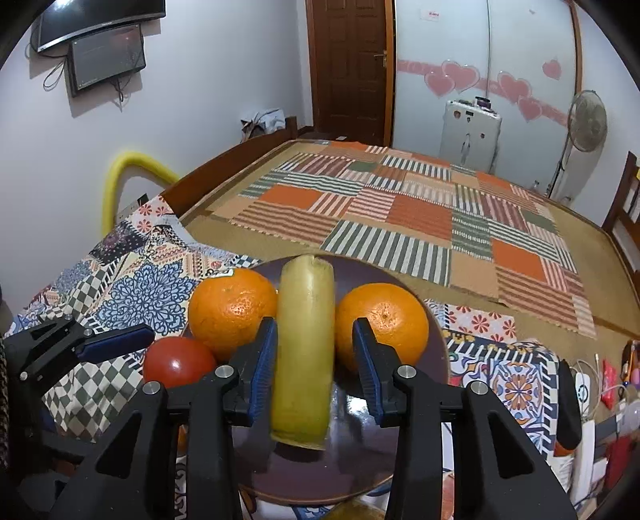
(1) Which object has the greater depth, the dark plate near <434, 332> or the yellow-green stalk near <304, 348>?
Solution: the dark plate
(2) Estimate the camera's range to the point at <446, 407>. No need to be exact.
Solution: 0.06 metres
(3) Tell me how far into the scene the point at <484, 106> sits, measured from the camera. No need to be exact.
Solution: 1.02 metres
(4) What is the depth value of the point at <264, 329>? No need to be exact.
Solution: 0.11 metres
